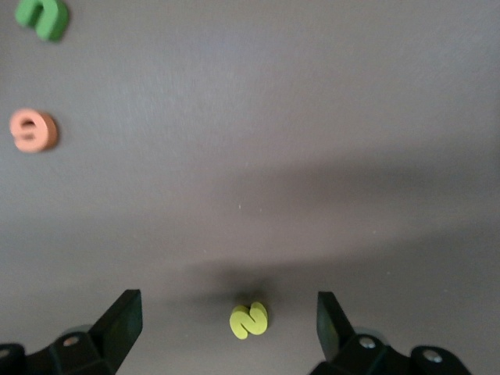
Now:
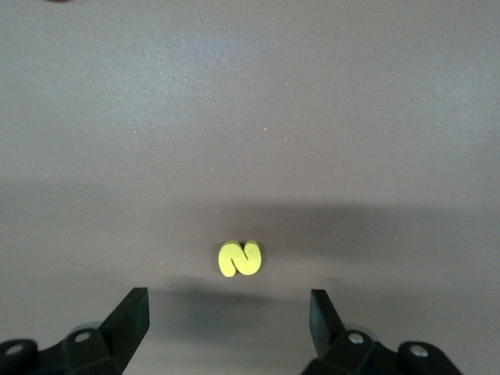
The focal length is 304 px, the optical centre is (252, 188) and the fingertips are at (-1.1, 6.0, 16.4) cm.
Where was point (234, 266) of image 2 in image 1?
[245, 329]
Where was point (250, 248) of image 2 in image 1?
[254, 312]
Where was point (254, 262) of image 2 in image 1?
[261, 323]
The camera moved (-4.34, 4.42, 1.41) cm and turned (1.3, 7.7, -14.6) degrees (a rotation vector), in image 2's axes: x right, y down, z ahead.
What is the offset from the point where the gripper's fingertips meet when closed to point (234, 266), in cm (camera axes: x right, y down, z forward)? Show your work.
Match in image 1: (245, 329)
Lens distortion: small
With the camera's turn undone = (245, 329) rotated by (-1.3, -7.7, 14.6) degrees = (166, 329)
Parallax in x = 166 - 234 = -68 px
Pixels from centre = 166 - 252 = -86 px
Depth = (focal length * move right - pixels from centre * move ahead) / parallax = (304 * (-4.34) - (-86) * 1.41) / (-68) = (-1319.36 - (-121.26)) / (-68) = -1198.1 / (-68) = 17.6 cm
Right of the camera = (x - centre x) * depth / focal length = (234 - 252) * 17.6 / 304 = -1.0 cm
Down from the camera = (y - centre y) * depth / focal length = (266 - 188) * 17.6 / 304 = 4.5 cm
From the fingertips = (right, down, depth) - fingertips = (-1.0, 4.5, 17.6) - (-1.1, 6.0, 16.4) = (0.1, -1.5, 1.2) cm
Between the fingers? maybe
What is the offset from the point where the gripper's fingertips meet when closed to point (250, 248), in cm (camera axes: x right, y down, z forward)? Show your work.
Match in image 1: (254, 312)
Lens distortion: small
With the camera's turn undone = (254, 312) rotated by (-1.3, -7.7, 14.6) degrees = (180, 313)
Parallax in x = 180 - 250 = -70 px
Pixels from centre = 180 - 252 = -72 px
Depth = (focal length * move right - pixels from centre * move ahead) / parallax = (304 * (-4.34) - (-72) * 1.41) / (-70) = (-1319.36 - (-101.52)) / (-70) = -1217.84 / (-70) = 17.4 cm
Right of the camera = (x - centre x) * depth / focal length = (250 - 252) * 17.4 / 304 = -0.1 cm
Down from the camera = (y - centre y) * depth / focal length = (248 - 188) * 17.4 / 304 = 3.4 cm
From the fingertips = (right, down, depth) - fingertips = (-0.1, 3.4, 17.4) - (-1.1, 6.0, 16.4) = (1.0, -2.6, 1.0) cm
Between the fingers? no
